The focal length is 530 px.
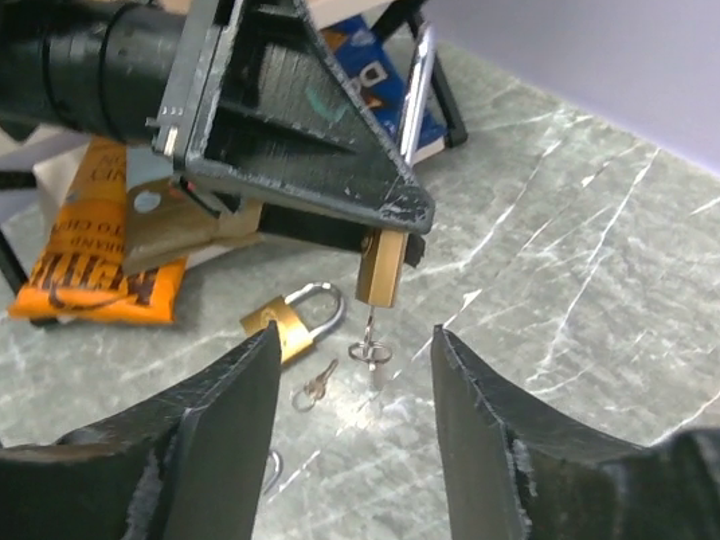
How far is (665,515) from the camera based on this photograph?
0.113ft

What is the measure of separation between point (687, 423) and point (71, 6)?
497 millimetres

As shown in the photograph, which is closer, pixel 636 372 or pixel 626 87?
pixel 636 372

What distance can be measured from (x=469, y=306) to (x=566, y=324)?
91mm

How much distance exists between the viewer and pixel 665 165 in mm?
567

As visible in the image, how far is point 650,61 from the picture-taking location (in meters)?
0.535

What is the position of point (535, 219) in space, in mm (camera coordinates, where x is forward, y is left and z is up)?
(556, -186, 53)

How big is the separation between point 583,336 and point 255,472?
427 mm

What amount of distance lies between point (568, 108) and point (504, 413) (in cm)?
63.3

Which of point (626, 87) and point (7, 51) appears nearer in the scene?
point (7, 51)

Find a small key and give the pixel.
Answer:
(370, 348)

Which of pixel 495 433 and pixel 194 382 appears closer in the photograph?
pixel 495 433

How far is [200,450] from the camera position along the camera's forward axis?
8.3 cm

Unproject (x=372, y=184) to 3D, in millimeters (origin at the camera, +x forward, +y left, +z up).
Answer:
(180, -4, 29)

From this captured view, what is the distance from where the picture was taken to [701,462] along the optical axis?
0.104 ft

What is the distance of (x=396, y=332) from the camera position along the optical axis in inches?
20.07

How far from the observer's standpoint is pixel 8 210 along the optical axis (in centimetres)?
67.8

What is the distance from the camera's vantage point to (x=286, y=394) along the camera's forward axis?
0.493 meters
